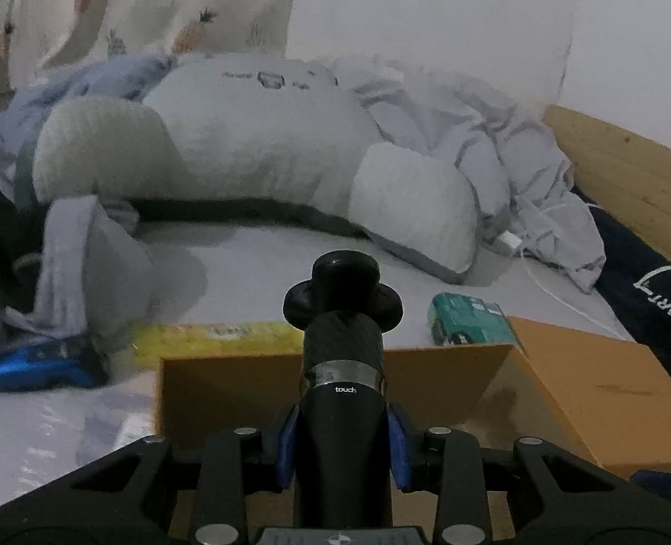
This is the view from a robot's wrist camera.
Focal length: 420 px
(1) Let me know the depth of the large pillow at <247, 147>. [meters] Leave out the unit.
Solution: 0.631
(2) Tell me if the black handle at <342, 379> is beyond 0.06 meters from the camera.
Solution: Yes
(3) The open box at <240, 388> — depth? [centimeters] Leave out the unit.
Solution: 27.6
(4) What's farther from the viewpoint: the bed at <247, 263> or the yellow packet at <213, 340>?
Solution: bed
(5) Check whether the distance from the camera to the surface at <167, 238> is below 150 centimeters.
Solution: Yes
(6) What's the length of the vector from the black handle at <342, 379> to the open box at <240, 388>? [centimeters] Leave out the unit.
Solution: 15.8
